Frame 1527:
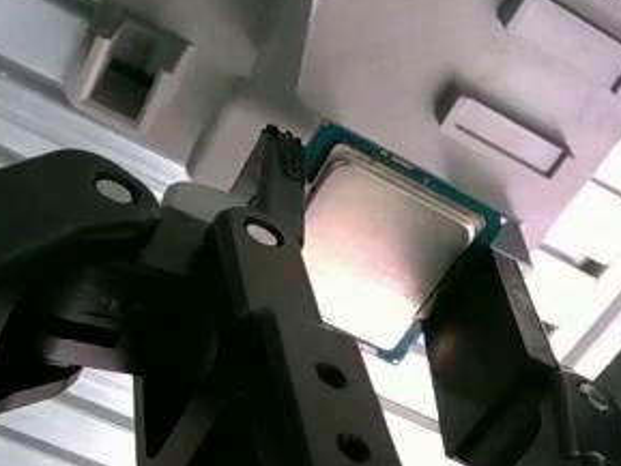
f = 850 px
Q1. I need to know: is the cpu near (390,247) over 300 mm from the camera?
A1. nope

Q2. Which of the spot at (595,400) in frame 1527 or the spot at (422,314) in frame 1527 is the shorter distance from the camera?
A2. the spot at (595,400) in frame 1527

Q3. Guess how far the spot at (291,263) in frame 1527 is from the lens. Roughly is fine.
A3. roughly 112 mm

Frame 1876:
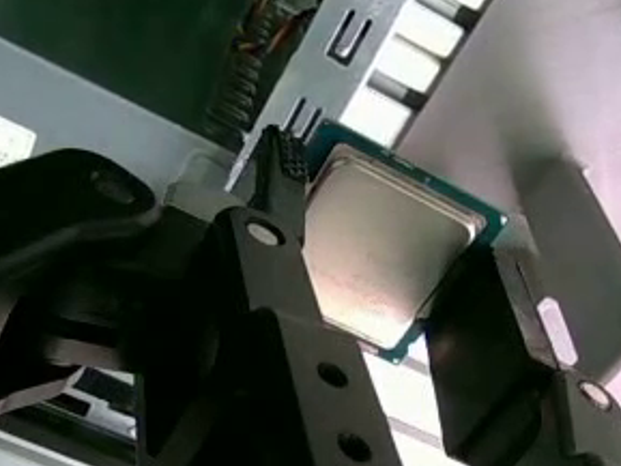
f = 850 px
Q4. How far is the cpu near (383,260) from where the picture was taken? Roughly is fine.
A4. roughly 155 mm

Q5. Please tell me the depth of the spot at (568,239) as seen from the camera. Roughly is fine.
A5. roughly 335 mm

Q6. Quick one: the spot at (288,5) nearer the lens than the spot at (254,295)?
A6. nope

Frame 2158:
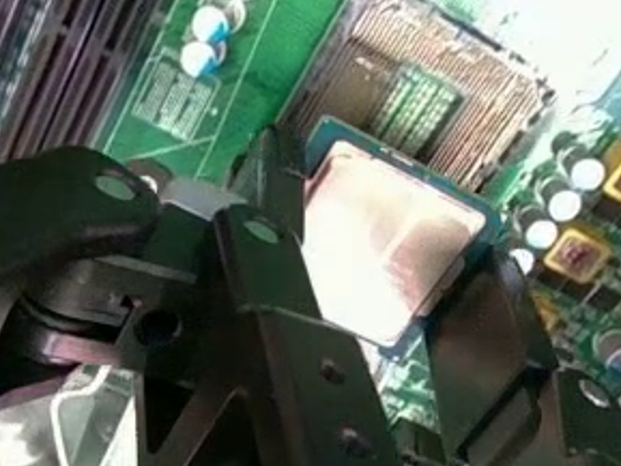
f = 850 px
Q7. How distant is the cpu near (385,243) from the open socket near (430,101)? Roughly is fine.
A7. roughly 29 mm

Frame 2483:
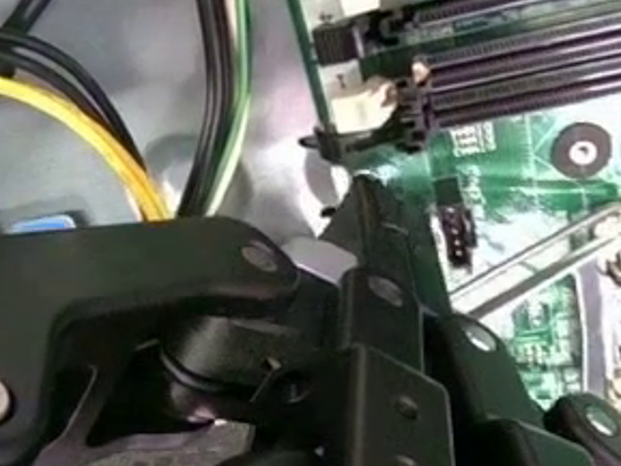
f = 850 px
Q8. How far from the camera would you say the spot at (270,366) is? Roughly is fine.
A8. roughly 114 mm

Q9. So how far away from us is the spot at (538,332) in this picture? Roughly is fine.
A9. roughly 192 mm

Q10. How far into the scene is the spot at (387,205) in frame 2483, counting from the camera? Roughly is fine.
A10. roughly 157 mm

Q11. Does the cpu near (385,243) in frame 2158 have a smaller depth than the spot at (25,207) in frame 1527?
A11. nope

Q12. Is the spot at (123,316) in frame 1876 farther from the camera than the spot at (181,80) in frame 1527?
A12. nope

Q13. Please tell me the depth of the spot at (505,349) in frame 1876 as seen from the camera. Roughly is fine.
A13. roughly 135 mm

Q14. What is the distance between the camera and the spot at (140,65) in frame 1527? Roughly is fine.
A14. roughly 348 mm

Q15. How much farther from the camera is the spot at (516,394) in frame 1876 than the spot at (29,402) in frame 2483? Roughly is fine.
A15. 54 mm

